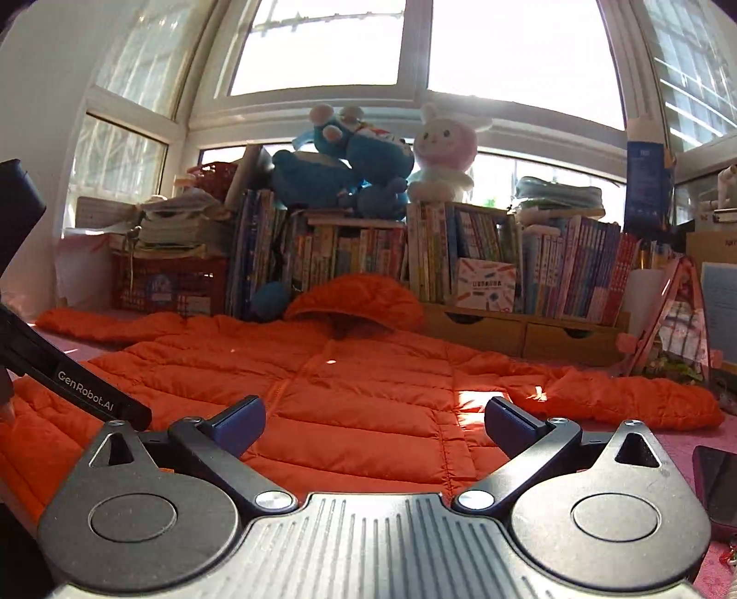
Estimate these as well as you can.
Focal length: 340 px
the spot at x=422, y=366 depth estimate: 40.9 cm
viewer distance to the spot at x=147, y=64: 62.6 cm
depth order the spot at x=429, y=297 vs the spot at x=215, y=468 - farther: The spot at x=429, y=297
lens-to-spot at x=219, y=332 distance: 45.8 cm
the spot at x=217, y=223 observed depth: 65.3 cm
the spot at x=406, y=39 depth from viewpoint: 72.1 cm
